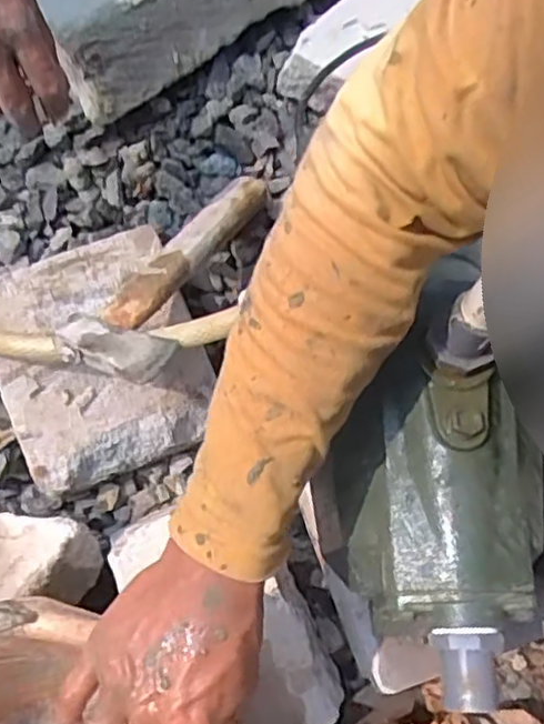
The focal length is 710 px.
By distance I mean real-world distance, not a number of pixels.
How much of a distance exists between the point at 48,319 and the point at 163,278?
0.116 m

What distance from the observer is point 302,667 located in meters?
0.532

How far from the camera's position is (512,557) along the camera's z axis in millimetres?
396

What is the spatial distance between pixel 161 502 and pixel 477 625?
34.3 centimetres

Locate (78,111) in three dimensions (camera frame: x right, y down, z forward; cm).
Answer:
(-18.0, -23.2, 66.1)

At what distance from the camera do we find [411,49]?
0.935 feet

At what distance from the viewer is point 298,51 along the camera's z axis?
61.6 centimetres

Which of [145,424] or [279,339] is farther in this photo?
[145,424]

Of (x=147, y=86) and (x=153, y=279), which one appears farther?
(x=147, y=86)

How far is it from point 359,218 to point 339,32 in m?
0.388

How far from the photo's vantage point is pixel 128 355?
1.621 ft

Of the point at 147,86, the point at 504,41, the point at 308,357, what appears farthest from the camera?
the point at 147,86

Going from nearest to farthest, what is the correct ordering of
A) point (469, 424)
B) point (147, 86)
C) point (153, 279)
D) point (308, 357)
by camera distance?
point (308, 357) < point (469, 424) < point (153, 279) < point (147, 86)

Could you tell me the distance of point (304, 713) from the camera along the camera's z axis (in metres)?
0.526

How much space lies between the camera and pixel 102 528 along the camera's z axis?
0.630 meters

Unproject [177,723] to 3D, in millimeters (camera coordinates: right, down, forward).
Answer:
(-44, 167, 325)

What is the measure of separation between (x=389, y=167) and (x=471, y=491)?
192mm

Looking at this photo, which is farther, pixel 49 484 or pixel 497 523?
pixel 49 484

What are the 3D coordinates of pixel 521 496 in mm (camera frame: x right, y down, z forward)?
(145, 79, 412)

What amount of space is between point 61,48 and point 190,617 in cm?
46.6

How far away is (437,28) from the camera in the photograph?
0.276 m

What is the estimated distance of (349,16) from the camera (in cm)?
62.2

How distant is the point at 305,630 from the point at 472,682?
198 millimetres
